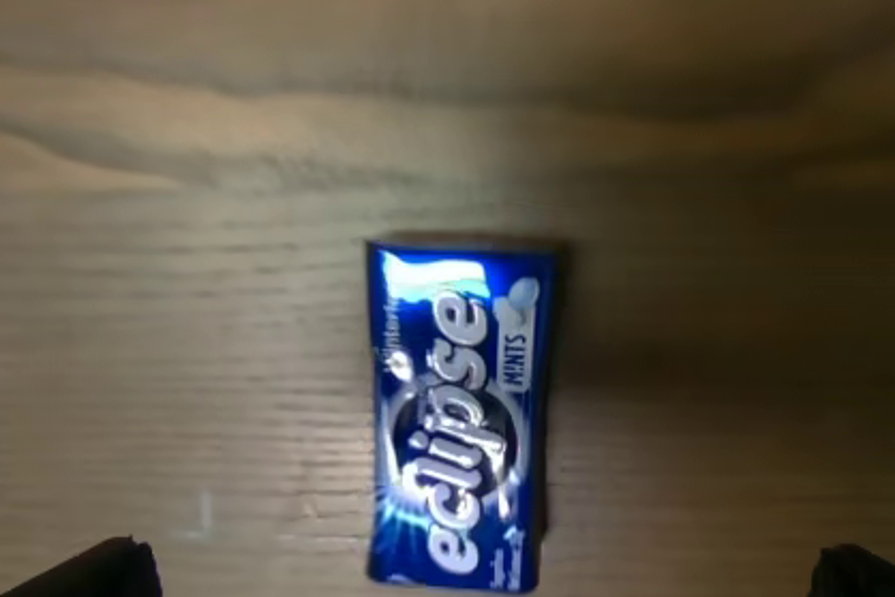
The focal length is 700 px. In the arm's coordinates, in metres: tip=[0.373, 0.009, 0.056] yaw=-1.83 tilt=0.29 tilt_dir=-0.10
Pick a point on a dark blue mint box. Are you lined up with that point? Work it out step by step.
Dark blue mint box: pixel (459, 300)
Going straight down, the gripper lands at: (506, 430)
Gap right in the picture ≈ -0.010 m
Gap up in the picture ≈ 0.027 m
Picture right, in the arm's axes = (cos(yaw), sin(yaw)) = (cos(-1.83), sin(-1.83)) = (-0.256, -0.967)
Picture up, in the arm's axes = (-sin(yaw), cos(yaw)) = (0.967, -0.256)
Move = gap right * picture right + gap up * picture up = -0.010 * (-0.256, -0.967) + 0.027 * (0.967, -0.256) = (0.029, 0.003) m
Goal = tip + move = (0.373, 0.009) + (0.029, 0.003) = (0.402, 0.012) m
Distance to move = sqrt(0.029^2 + 0.003^2) = 0.029 m
Lined up (within 0.02 m)? 0.029 >= 0.02, so no
